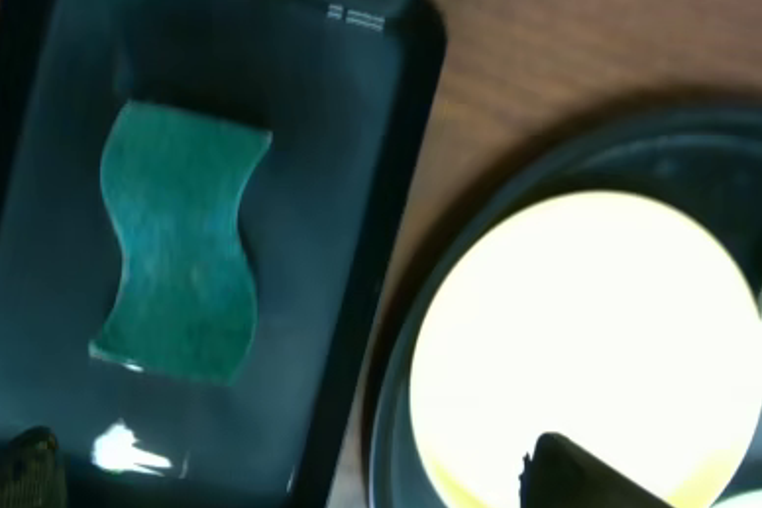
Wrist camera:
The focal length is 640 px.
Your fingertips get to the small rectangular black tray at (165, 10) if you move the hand 6.1 cm left, 3.6 cm up and 25.0 cm forward.
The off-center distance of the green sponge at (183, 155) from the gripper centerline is 4.8 cm left.
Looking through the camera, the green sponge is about 27.7 cm away.
